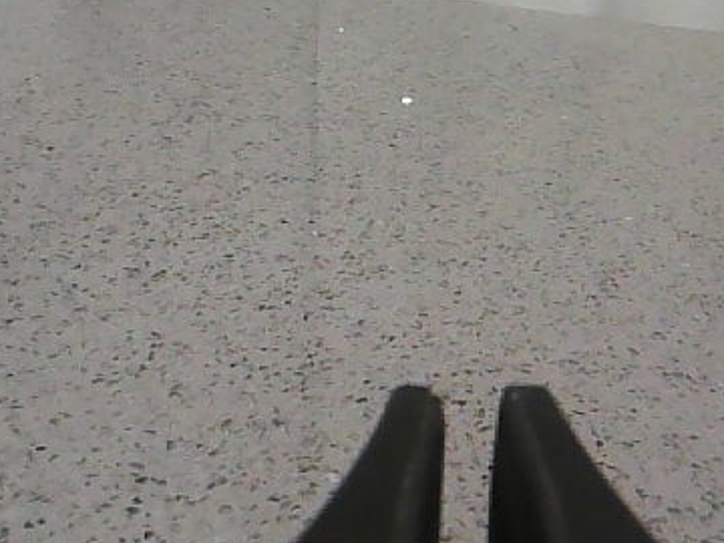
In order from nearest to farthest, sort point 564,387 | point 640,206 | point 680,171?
1. point 564,387
2. point 640,206
3. point 680,171

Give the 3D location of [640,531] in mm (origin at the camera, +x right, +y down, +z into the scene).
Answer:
(23, 22, 84)

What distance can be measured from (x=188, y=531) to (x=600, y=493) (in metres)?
0.148

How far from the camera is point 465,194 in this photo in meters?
0.371

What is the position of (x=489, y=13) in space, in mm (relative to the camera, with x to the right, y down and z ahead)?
(78, -159, 597)

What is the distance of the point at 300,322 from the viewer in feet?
0.954

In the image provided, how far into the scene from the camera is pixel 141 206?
34.9 centimetres

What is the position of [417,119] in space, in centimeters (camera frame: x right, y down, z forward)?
(2.4, -6.7, 43.5)

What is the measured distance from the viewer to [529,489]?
3.53 inches

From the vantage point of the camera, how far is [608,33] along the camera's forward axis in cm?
57.7

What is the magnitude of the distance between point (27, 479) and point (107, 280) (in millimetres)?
84

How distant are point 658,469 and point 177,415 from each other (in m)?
0.118

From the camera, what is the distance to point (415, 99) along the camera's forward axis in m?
0.458

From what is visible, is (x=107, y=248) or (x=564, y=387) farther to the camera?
(x=107, y=248)

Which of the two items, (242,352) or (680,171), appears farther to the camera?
(680,171)

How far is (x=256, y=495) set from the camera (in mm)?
230

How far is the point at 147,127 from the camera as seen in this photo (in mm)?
408

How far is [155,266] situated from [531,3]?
0.383 meters

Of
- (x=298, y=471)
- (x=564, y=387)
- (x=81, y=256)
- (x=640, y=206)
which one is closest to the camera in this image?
(x=298, y=471)

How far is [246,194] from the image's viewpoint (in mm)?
361

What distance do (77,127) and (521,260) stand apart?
0.189m

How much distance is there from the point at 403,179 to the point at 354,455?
0.157 metres

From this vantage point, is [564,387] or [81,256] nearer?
[564,387]
